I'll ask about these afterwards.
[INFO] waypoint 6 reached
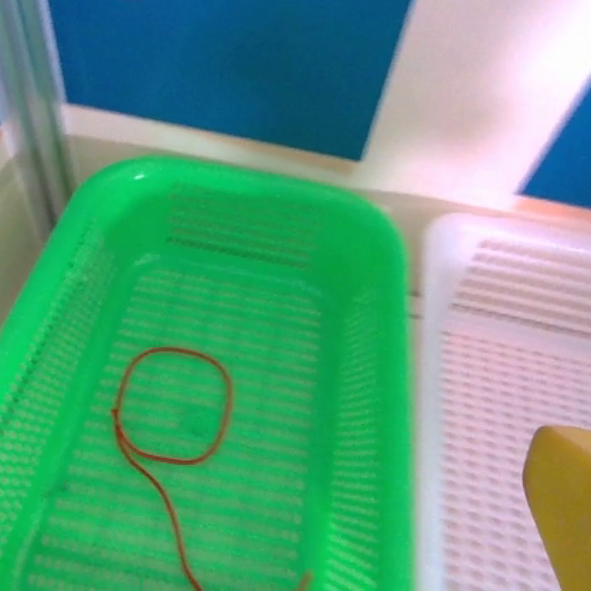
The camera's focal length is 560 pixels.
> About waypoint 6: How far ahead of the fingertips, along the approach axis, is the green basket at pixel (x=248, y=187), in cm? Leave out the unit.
37.6
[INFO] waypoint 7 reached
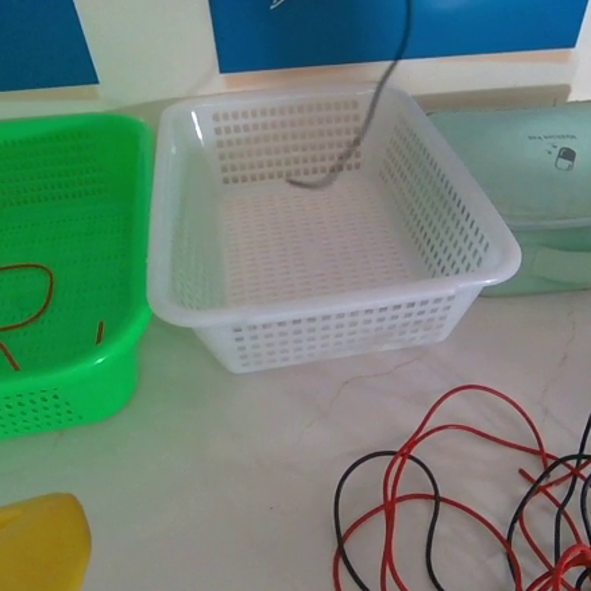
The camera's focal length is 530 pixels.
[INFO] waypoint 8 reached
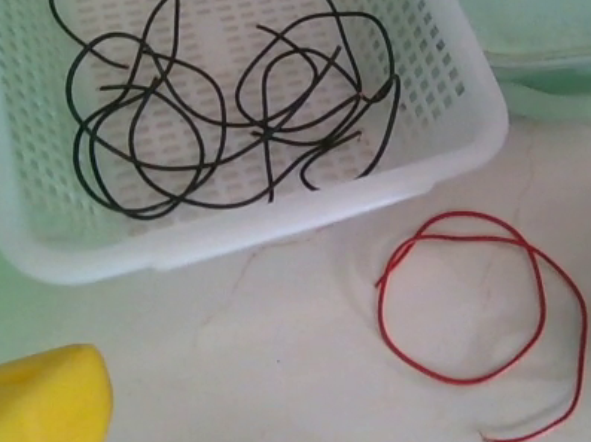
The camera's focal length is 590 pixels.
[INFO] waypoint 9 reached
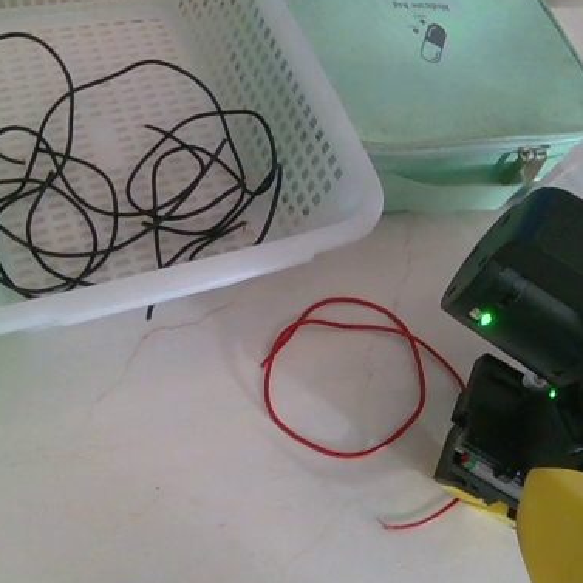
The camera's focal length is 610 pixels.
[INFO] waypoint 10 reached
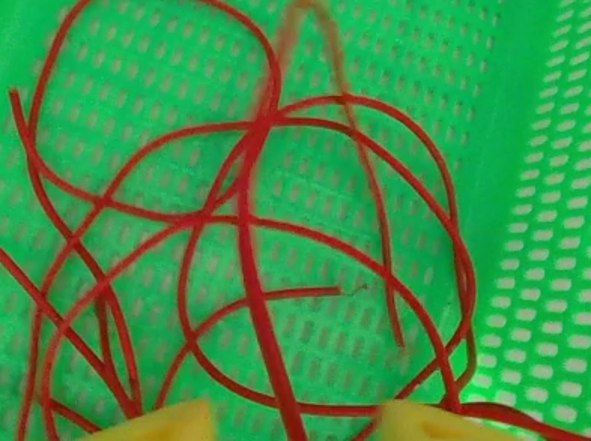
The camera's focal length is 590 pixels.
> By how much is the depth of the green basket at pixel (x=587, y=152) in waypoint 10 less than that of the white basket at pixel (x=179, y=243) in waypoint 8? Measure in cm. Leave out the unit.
6.2
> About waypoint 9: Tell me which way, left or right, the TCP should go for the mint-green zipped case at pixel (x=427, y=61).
right
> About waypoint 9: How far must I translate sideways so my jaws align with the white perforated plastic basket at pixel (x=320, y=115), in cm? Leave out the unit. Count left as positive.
-4.8
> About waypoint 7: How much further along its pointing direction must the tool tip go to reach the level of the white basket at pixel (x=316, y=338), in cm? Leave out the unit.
27.2
